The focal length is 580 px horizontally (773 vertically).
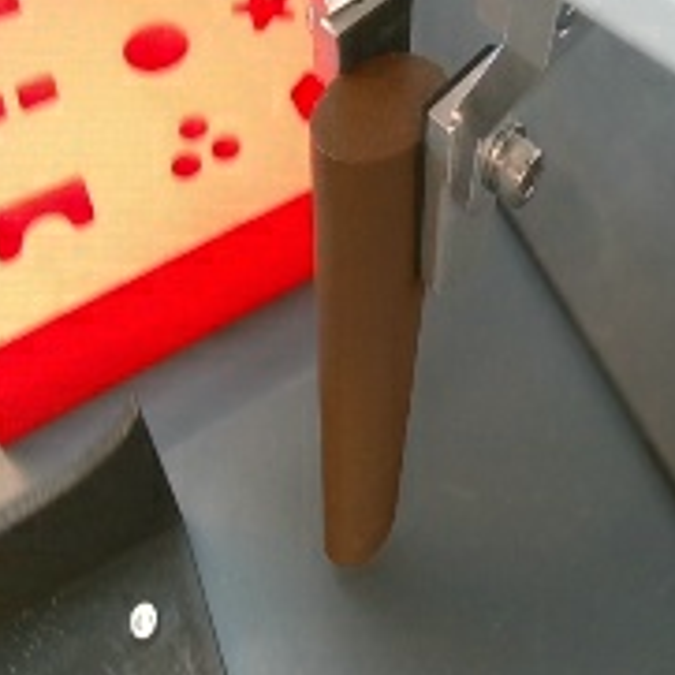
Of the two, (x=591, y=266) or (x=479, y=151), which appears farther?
(x=591, y=266)

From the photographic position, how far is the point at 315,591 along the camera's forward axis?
246 mm

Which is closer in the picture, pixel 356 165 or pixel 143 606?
pixel 356 165

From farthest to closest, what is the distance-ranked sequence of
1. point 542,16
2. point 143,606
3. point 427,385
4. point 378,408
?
point 427,385, point 143,606, point 378,408, point 542,16

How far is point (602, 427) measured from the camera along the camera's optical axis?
27.9cm

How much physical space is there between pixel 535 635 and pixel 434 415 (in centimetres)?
8.6

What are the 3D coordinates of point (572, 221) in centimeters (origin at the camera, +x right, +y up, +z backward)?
(12.7, 4.7, -30.4)

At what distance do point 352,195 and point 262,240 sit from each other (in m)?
0.163

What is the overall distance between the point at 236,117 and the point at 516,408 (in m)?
0.178

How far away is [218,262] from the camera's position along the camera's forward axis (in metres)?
0.275

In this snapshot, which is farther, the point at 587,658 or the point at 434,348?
the point at 434,348

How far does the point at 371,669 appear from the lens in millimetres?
232

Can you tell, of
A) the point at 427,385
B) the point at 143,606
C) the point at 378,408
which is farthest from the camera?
the point at 427,385

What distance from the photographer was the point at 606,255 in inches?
11.41

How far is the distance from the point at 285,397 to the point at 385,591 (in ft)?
0.277

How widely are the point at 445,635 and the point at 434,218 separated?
160mm

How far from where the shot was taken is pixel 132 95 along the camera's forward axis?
304mm

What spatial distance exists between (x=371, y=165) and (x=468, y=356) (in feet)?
0.629

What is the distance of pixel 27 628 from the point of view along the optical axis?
233mm

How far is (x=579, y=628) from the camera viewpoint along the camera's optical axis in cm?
23.9

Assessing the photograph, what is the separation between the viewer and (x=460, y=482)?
26.7cm

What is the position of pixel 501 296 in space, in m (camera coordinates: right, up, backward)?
(0.090, 0.017, -0.313)

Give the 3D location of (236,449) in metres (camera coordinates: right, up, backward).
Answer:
(-0.046, -0.039, -0.274)
